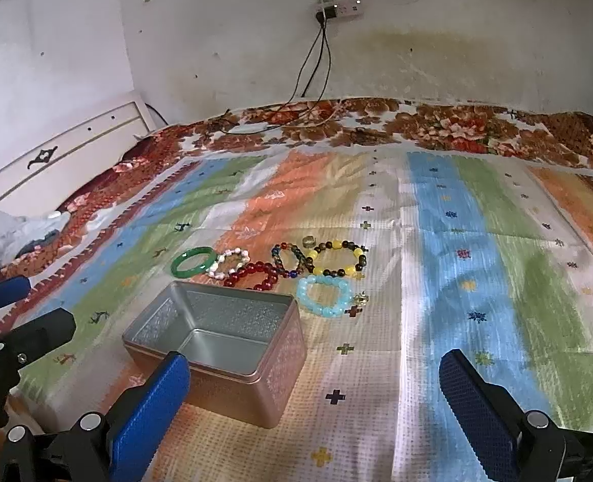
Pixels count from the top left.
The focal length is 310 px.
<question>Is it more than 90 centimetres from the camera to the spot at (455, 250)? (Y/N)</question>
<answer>N</answer>
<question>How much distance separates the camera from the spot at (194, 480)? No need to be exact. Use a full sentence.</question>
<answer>From the look of it, the spot at (194, 480) is 18 centimetres from the camera.</answer>
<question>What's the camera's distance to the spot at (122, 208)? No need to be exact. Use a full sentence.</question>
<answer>The spot at (122, 208) has a depth from the camera of 72 centimetres.</answer>
